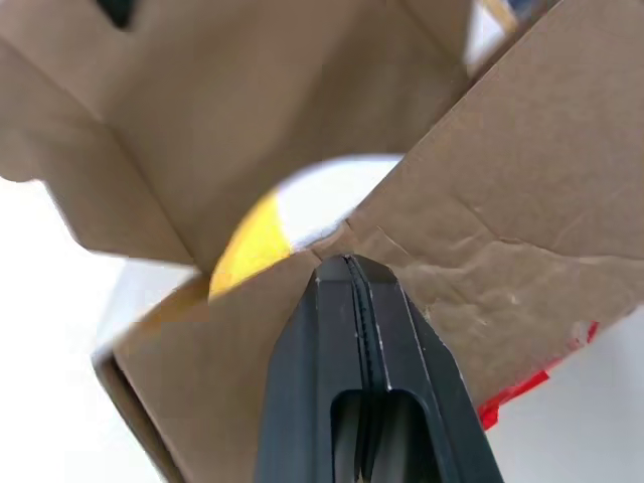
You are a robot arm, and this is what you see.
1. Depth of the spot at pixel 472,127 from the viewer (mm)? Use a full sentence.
Along the camera's viewing axis, the spot at pixel 472,127 is 100 mm out.
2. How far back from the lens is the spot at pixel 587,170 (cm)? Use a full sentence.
The spot at pixel 587,170 has a depth from the camera of 9.9 cm.
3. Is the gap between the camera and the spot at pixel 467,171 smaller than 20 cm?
yes
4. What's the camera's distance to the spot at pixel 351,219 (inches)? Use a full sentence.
The spot at pixel 351,219 has a depth from the camera of 4.3 in.
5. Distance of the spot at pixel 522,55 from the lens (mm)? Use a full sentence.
The range from the camera to the spot at pixel 522,55 is 96 mm.
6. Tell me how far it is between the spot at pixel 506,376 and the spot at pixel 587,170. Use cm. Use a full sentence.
Measured point to point, the spot at pixel 506,376 and the spot at pixel 587,170 are 5.6 cm apart.
